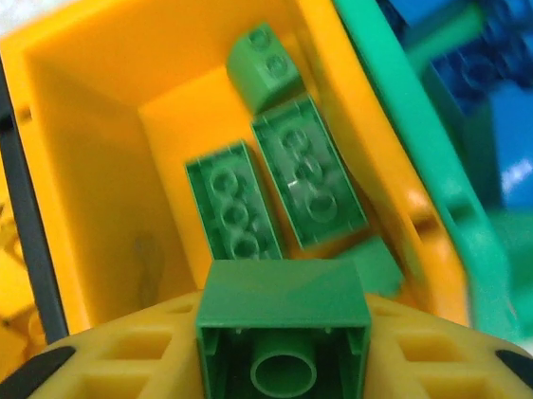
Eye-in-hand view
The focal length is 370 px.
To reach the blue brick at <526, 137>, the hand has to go right.
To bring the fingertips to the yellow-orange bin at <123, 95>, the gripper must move 8.3 cm to the left, 2.5 cm up and 12.0 cm forward.
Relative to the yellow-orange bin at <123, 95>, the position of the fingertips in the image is lower.
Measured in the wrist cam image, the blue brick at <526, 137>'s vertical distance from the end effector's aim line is 3.0 cm up.
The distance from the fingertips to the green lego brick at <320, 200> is 7.8 cm.
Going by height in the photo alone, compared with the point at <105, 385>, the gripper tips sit higher.
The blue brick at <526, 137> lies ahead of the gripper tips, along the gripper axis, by 4.5 cm.
